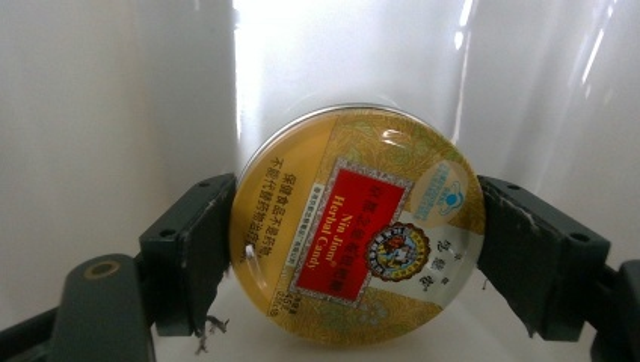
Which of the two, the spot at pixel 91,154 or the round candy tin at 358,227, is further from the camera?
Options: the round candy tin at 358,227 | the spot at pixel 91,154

the spot at pixel 91,154

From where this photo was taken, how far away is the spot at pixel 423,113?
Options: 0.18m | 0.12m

0.12m

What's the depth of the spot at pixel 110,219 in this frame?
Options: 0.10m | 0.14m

0.14m

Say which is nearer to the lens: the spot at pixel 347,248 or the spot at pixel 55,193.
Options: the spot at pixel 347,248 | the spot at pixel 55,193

the spot at pixel 347,248

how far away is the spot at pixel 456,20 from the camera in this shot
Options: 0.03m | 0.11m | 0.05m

0.11m

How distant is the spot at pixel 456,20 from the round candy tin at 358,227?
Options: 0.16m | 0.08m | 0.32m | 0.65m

0.08m

